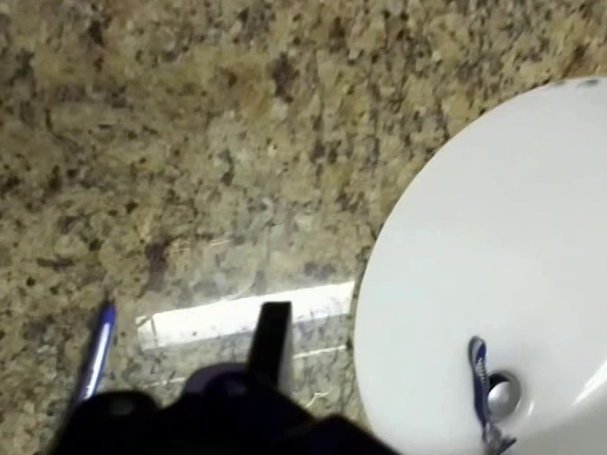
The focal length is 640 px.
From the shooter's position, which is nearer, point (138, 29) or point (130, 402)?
point (130, 402)

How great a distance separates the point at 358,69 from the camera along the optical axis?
15.35 inches

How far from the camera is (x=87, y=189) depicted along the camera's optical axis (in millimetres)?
355

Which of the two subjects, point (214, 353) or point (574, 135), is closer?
point (214, 353)

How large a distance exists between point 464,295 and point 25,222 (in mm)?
273

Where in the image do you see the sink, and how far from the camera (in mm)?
(562,225), 452 mm

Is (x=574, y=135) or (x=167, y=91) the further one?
(x=574, y=135)

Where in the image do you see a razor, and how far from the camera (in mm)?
[480, 381], 441 mm

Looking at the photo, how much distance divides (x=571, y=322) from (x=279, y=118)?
268mm

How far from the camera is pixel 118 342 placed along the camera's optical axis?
1.198 ft

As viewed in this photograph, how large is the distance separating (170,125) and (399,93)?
14.0 centimetres

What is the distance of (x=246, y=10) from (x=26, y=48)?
116mm

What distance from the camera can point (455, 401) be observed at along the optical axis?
0.44 metres

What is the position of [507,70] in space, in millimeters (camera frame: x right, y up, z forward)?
(135, 104, 418)

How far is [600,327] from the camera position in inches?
18.64

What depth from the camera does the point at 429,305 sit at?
424mm

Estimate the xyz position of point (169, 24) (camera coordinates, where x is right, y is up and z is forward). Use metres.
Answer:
(-0.072, 0.110, 0.359)

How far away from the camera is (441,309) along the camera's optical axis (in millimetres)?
427

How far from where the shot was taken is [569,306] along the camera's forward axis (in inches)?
18.18
